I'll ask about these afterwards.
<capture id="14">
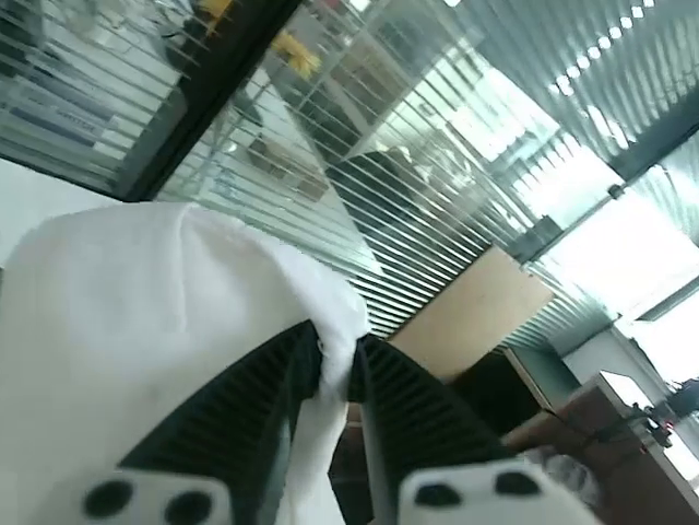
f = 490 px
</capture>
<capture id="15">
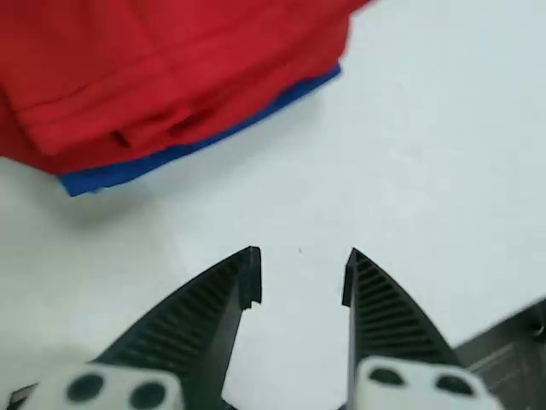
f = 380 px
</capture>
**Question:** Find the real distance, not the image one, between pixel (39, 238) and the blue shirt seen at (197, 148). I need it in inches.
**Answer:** 3.9 in

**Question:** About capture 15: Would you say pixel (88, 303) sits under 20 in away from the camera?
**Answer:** yes

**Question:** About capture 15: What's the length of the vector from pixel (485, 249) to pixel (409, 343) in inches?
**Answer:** 7.0 in

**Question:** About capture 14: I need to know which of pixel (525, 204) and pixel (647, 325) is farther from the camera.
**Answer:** pixel (647, 325)

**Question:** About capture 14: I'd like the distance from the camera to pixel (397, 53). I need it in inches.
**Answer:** 28.5 in

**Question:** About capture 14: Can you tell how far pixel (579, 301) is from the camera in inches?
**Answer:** 63.7 in

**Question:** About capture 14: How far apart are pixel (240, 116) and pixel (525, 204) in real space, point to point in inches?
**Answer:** 27.9 in

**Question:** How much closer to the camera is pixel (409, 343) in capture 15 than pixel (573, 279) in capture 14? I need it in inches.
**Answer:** 55.2 in

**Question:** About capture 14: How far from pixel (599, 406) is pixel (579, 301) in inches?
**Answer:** 25.2 in

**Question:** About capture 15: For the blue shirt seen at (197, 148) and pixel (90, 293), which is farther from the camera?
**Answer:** pixel (90, 293)

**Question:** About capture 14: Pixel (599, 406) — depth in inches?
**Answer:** 41.0 in

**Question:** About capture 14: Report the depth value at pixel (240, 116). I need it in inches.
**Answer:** 27.6 in

